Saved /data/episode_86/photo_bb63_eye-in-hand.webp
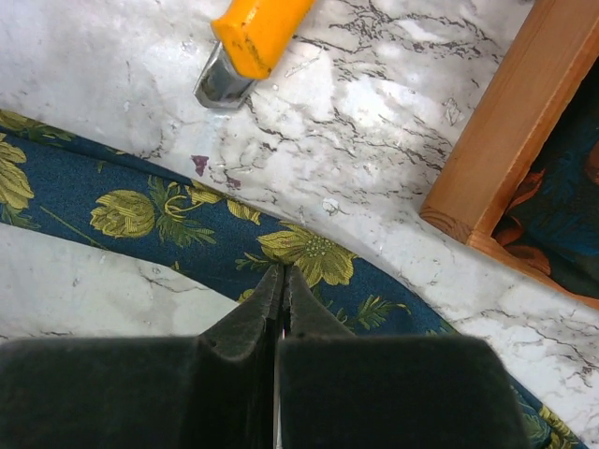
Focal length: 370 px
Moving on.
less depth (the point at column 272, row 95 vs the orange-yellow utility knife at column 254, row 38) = orange-yellow utility knife at column 254, row 38
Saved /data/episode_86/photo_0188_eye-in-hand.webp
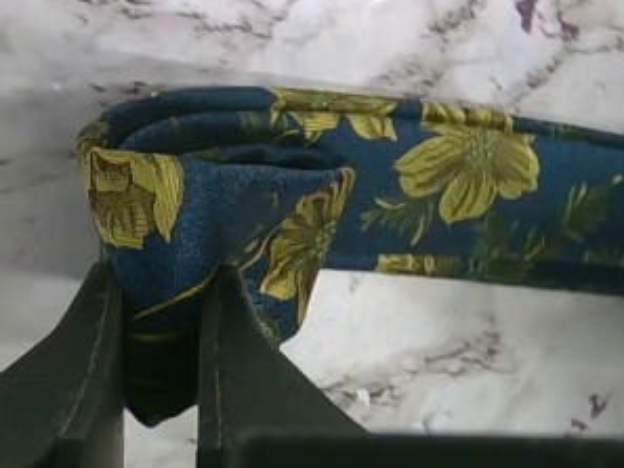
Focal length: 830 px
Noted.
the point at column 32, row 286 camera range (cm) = 17.4
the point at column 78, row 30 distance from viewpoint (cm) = 16.2
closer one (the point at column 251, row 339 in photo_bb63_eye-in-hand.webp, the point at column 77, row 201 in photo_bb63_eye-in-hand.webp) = point at column 251, row 339 in photo_bb63_eye-in-hand.webp
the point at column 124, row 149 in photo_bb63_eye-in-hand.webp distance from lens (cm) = 16.1
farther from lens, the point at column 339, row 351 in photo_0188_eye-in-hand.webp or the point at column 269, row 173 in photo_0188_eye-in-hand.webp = point at column 339, row 351 in photo_0188_eye-in-hand.webp
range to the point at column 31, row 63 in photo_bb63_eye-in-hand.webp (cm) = 15.1
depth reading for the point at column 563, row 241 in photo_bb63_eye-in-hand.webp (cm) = 10.0
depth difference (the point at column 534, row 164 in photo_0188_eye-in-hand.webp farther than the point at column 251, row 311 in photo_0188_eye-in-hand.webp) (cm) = 10.3
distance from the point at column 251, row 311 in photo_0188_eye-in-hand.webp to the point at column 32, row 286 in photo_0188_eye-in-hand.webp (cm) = 7.5
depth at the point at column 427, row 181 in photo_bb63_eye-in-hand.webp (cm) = 17.0
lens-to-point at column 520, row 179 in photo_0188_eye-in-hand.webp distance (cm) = 22.1
